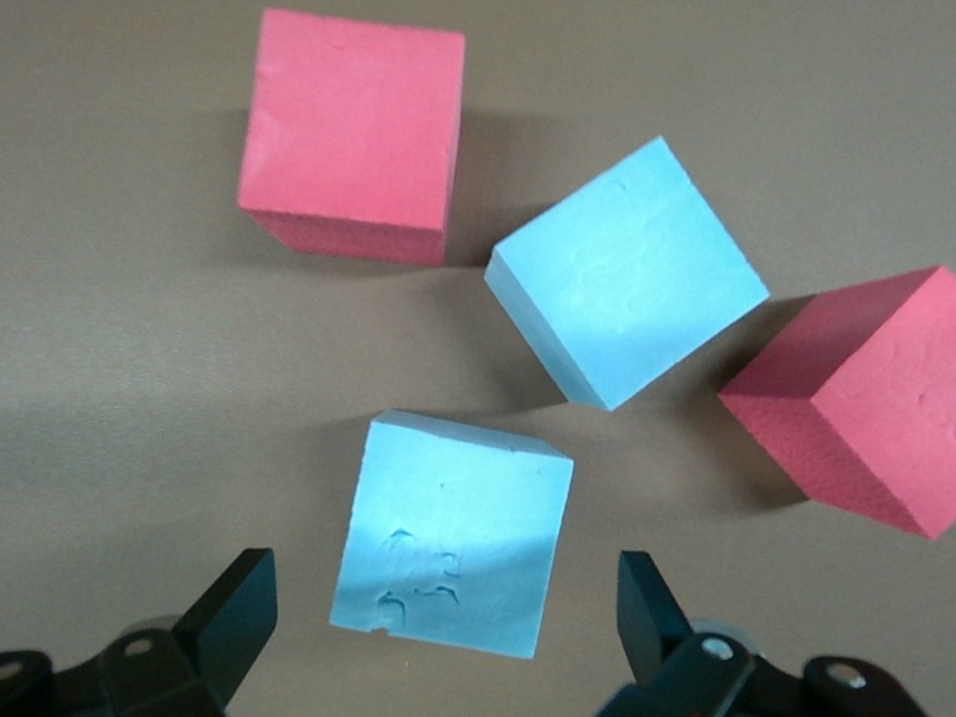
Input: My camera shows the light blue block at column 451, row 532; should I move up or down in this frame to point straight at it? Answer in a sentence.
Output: To point straight at the light blue block at column 451, row 532, the robot's hand shifts in its camera picture up.
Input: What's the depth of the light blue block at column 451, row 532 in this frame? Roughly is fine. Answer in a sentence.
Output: Along the camera's viewing axis, the light blue block at column 451, row 532 is 16 centimeters out.
